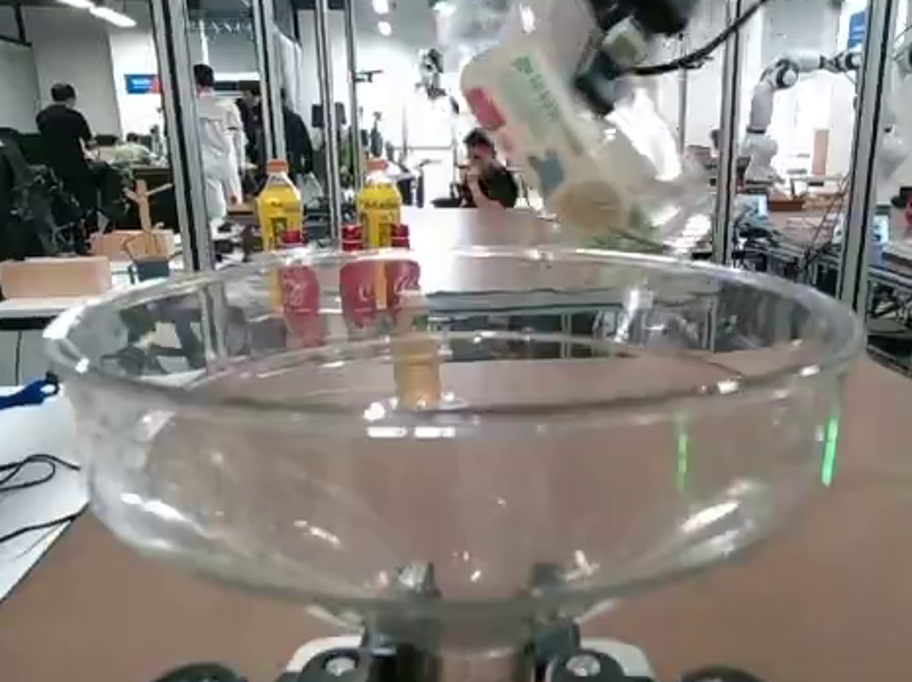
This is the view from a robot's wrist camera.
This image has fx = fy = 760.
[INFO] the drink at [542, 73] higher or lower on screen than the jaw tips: Higher.
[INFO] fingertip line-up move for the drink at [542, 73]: Right by 1.2 centimeters, then up by 15.4 centimeters.
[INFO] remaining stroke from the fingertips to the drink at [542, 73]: 21.0 centimeters.
